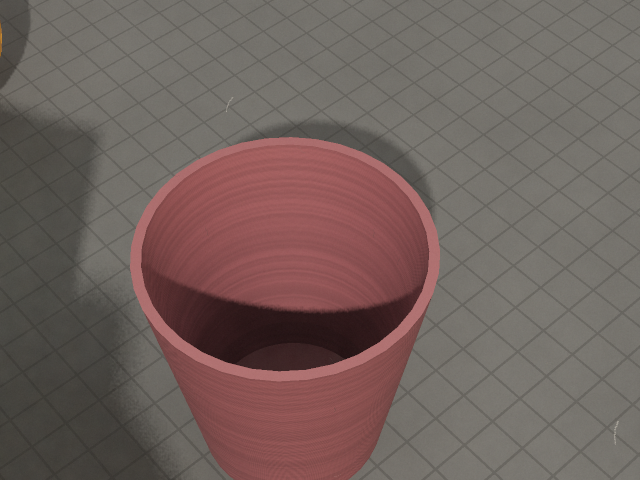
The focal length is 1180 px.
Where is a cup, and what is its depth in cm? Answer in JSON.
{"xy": [286, 300], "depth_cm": 39.5}
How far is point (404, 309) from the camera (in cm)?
35.2
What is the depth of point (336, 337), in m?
0.40
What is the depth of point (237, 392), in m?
0.31
